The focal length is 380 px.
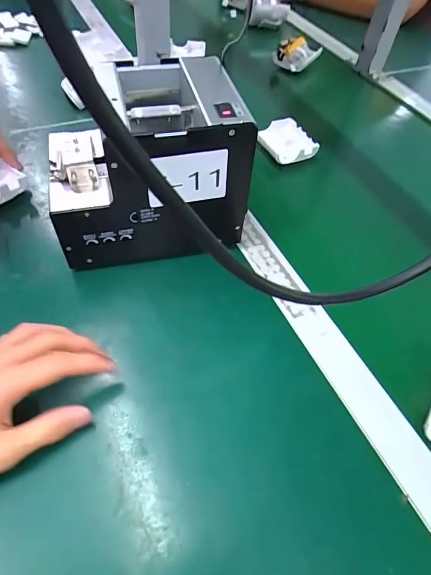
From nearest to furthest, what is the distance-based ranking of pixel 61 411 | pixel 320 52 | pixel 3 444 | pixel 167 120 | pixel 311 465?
pixel 3 444
pixel 61 411
pixel 311 465
pixel 167 120
pixel 320 52

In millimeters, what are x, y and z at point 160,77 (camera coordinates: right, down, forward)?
(-54, -204, 368)

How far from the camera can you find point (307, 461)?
1.033 feet

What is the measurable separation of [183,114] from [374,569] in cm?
38.9

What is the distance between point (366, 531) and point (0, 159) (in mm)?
510

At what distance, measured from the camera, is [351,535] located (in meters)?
0.276

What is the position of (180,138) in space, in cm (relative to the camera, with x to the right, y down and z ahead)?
(-2.8, -11.9, 30.2)

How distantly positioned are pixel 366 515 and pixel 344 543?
0.087ft

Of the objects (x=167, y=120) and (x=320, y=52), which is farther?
(x=320, y=52)

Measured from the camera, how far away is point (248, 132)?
31.2cm

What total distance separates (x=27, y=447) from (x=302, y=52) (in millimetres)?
733

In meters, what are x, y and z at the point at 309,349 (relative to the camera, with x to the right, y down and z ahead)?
(0.089, 0.058, 0.360)

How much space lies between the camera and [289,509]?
0.292 metres

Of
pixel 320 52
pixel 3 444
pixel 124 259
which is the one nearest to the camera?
pixel 3 444

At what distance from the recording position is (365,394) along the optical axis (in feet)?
1.087

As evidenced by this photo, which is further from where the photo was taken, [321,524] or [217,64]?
[217,64]

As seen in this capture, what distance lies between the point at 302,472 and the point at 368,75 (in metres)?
0.702

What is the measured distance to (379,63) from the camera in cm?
69.9

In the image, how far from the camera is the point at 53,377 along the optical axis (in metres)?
0.274

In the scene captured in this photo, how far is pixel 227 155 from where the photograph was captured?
0.319 meters

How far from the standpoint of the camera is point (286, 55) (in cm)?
68.0

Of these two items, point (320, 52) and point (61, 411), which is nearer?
point (61, 411)

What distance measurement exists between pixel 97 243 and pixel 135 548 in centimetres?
25.1
